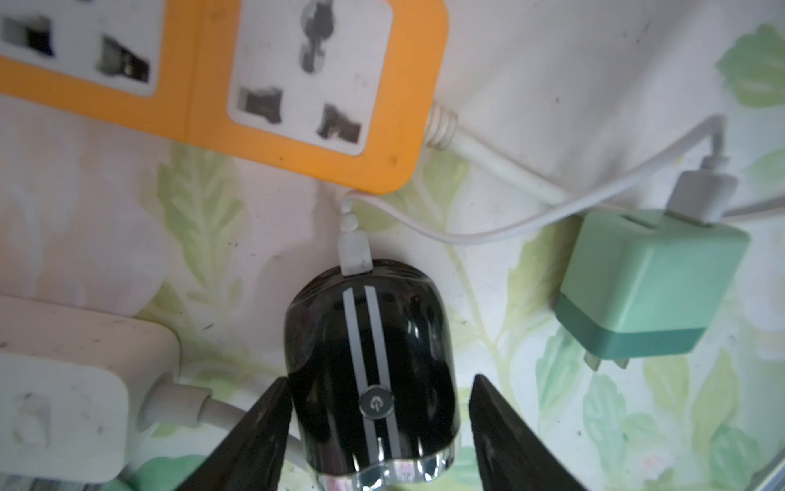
### To start with the rightmost of the two items in the image, which should the arm pick up, the white charger block at (64, 404) or the white USB plug at (354, 251)?
The white USB plug

### From the camera's angle, does the white charger block at (64, 404) head right if it's pushed away from the white USB plug at (354, 251)?
No

### Suppose a bug flipped the camera feed horizontally. Would the green adapter at (645, 280) then show up to the left or right of the electric shaver at (369, 382)?
Left

### With pixel x increasing to the right, is the orange power strip at (204, 119)'s x-coordinate minus the image centre's x negative or positive?
Negative

### From the camera's view, which side of the green adapter at (645, 280) faces away from the electric shaver at (369, 382), right or left, so a sideways reach there won't hit the electric shaver at (369, 382)?
Right

### Suppose a toy car drives from the orange power strip at (204, 119) straight to the photo's left side. Does it have to cross the middle of the photo?
No

